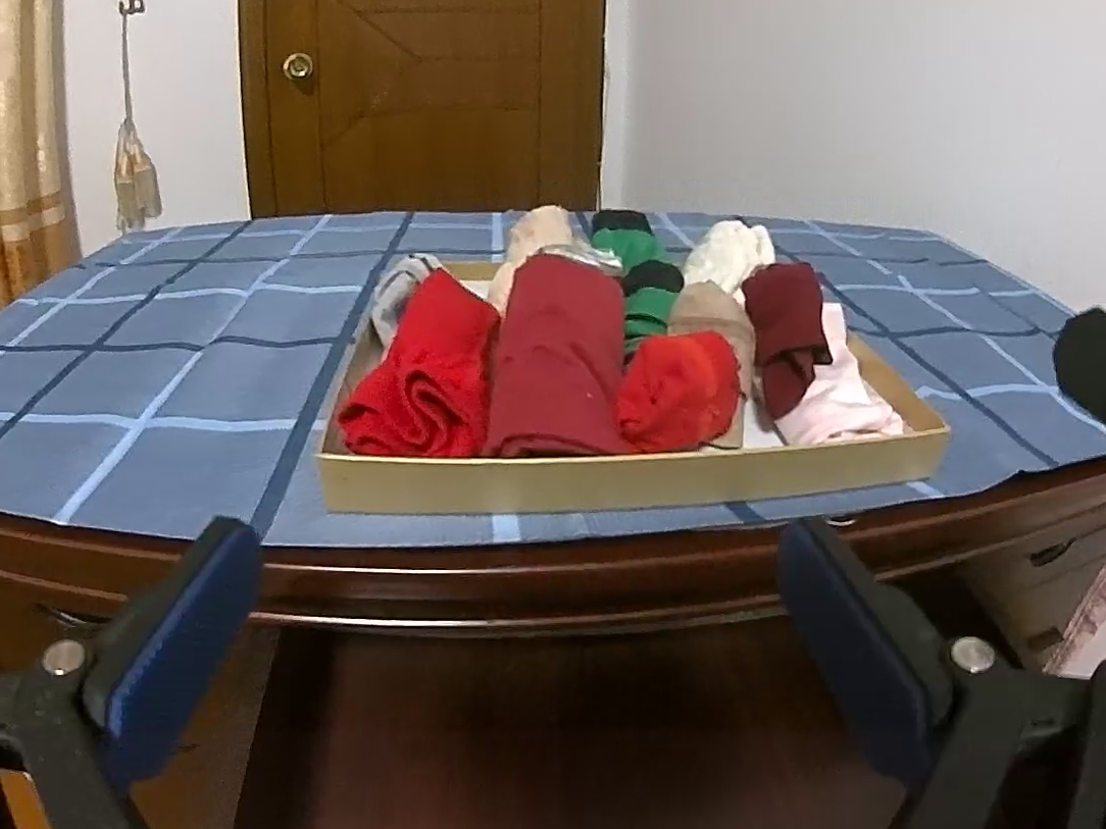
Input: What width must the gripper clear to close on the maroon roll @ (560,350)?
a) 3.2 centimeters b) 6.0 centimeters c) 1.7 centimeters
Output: b)
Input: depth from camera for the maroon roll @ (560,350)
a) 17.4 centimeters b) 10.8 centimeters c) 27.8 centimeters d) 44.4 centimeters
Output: c)
